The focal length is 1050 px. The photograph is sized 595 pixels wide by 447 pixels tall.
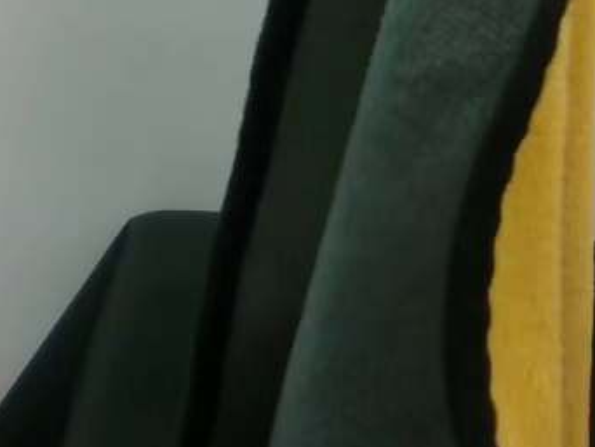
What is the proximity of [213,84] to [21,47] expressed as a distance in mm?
134

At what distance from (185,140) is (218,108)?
1.33 inches

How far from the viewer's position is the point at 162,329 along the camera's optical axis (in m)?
0.630

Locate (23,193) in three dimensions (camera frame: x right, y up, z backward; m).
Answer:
(-0.200, 0.022, -0.772)

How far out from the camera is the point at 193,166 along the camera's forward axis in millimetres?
776

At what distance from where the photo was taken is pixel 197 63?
2.454ft

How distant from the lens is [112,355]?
604 millimetres

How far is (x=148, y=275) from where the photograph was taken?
2.260 ft

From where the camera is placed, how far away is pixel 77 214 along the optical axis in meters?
0.781

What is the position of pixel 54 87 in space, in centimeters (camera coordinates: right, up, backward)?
(-17.1, 9.6, -74.6)

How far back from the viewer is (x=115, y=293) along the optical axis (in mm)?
670

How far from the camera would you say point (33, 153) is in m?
0.762

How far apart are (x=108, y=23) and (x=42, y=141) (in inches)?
3.90

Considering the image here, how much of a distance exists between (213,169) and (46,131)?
0.122 metres
